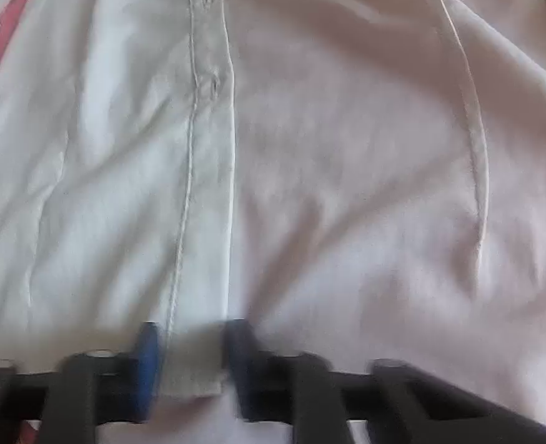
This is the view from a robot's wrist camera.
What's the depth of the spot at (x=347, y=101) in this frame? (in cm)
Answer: ~18.3 cm
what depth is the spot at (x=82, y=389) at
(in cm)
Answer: ~7.3 cm
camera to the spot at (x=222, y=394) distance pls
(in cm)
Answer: ~13.4 cm
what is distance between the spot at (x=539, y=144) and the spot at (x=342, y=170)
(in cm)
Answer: ~7.5 cm
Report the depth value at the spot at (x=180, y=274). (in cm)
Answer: ~17.5 cm
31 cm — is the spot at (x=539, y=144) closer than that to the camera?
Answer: yes
